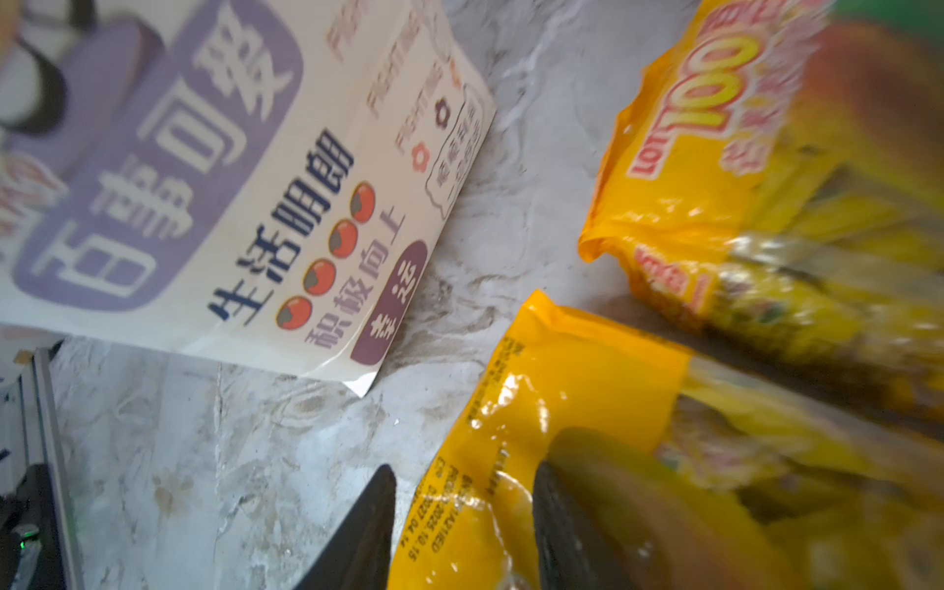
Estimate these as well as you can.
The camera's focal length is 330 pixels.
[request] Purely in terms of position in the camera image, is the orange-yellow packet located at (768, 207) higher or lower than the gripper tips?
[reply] higher
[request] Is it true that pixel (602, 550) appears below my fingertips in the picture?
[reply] yes
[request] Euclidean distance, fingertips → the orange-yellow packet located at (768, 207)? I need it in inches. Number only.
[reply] 4.7
